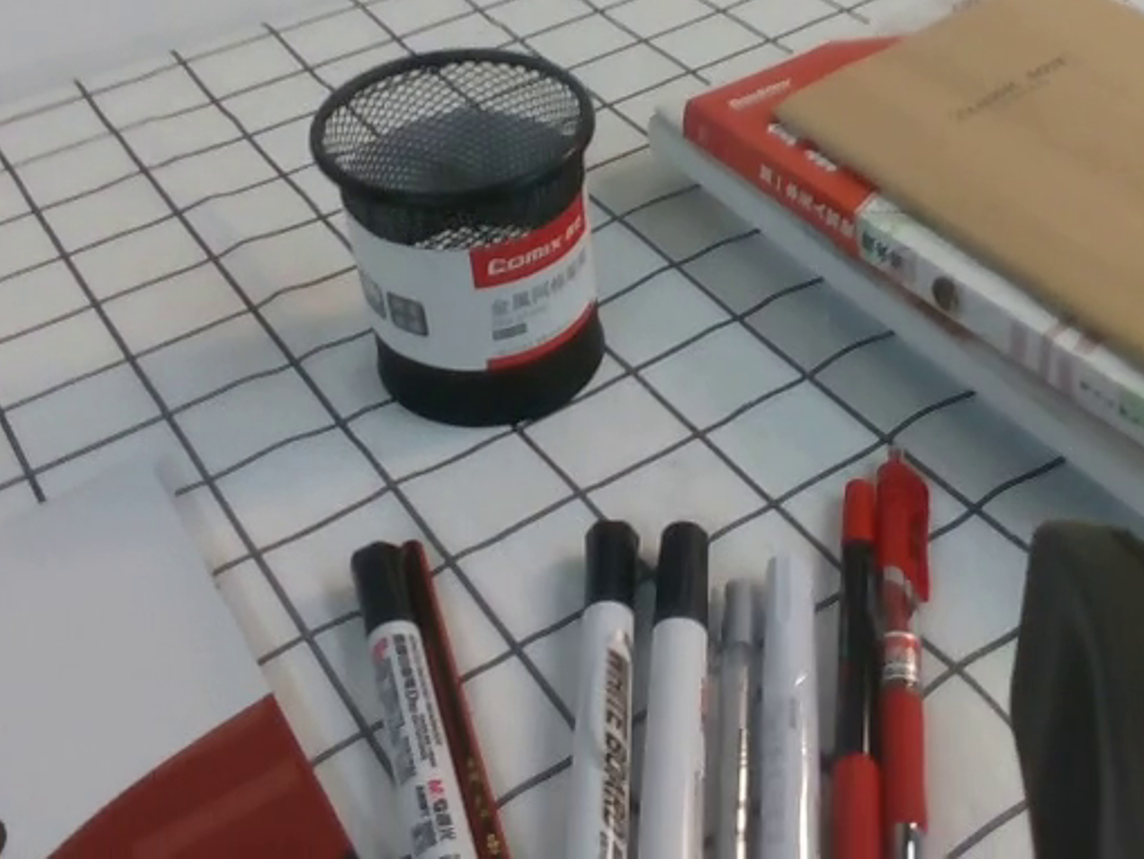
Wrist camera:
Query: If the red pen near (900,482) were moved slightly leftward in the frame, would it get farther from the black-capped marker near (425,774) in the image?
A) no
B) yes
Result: A)
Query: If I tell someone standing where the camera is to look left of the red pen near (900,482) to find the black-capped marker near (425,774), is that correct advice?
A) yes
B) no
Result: A)
